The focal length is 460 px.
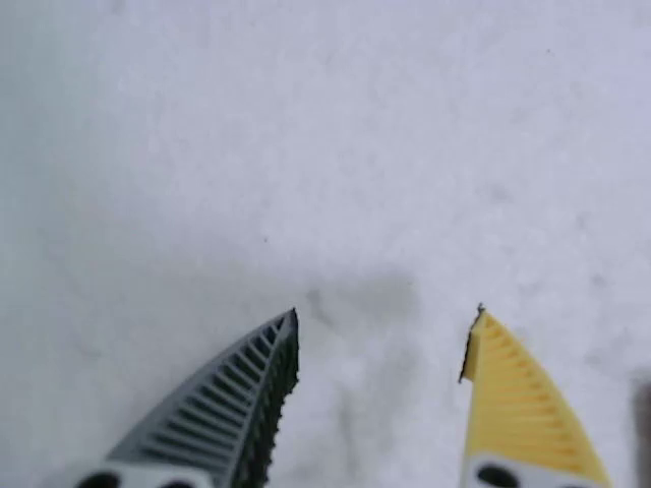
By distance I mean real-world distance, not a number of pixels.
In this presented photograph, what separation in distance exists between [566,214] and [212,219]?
110 millimetres

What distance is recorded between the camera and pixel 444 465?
0.458 ft

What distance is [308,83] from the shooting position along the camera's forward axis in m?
0.146

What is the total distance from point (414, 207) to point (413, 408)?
62mm

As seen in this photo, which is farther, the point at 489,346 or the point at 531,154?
the point at 531,154

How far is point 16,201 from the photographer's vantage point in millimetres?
145

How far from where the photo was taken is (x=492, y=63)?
0.479 feet

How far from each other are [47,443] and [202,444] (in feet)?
0.297

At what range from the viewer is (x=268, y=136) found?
0.146 metres

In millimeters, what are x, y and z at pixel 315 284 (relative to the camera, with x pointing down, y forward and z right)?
(12, 143, -3)

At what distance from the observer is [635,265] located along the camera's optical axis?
0.466 ft

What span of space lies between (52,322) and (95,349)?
1.6cm

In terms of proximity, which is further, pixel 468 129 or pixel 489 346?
pixel 468 129

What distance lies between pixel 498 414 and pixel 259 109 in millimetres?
109

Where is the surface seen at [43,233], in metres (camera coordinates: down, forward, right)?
(-0.004, 0.145, -0.088)

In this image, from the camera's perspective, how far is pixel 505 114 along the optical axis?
14.5 cm

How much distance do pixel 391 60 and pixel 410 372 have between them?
98mm

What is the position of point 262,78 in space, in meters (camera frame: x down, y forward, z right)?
(-0.053, 0.147, -0.020)

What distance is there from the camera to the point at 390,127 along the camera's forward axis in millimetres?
145

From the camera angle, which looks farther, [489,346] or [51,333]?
[51,333]

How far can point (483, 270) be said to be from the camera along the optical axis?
0.143 m
